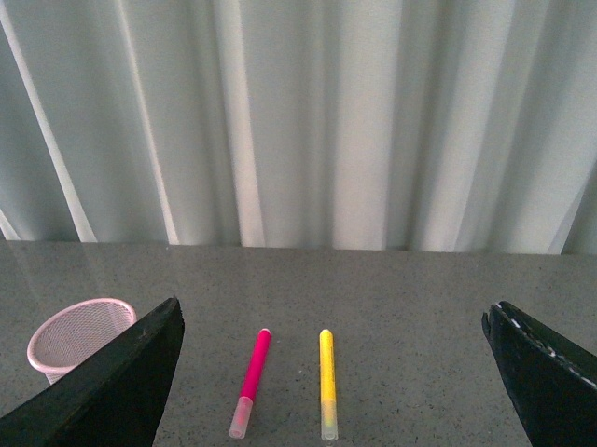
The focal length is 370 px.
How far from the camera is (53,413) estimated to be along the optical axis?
0.06 metres

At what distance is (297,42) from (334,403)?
45.3 centimetres

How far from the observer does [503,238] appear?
2.167 ft

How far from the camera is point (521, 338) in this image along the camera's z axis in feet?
0.27

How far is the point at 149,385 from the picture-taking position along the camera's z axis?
82 millimetres

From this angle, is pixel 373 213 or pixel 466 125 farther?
pixel 373 213

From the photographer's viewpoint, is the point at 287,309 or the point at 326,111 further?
the point at 326,111

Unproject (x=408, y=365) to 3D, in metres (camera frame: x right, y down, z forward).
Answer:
(0.125, 0.158, 0.424)

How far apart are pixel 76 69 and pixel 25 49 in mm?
60

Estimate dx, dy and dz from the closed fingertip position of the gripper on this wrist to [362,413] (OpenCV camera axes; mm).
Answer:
(56, 165, 272)

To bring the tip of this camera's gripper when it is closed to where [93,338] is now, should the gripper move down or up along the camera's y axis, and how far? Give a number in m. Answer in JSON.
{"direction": "down", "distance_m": 0.080}

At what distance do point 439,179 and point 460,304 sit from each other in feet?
0.65

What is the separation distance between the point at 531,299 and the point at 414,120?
30.9cm

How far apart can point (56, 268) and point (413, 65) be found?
64.1cm

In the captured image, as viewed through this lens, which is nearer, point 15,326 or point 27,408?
point 27,408

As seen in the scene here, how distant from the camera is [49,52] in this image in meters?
0.51

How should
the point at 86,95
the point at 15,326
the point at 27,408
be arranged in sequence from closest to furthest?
the point at 27,408
the point at 15,326
the point at 86,95

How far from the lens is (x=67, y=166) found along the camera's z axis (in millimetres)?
585

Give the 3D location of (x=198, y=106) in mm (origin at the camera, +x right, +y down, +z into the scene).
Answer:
(-155, -187, 569)

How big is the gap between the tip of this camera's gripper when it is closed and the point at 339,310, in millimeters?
421

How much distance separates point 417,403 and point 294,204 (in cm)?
36.0

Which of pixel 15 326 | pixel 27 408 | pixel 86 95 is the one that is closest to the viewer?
pixel 27 408

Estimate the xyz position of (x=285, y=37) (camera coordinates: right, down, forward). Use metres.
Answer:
(-0.017, -0.256, 0.496)

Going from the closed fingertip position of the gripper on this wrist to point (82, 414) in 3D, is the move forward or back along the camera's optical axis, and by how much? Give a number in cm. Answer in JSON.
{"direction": "back", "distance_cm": 3.9}

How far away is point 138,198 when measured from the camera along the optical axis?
67.2 centimetres

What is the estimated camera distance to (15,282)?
579 millimetres

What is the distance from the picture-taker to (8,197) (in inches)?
25.25
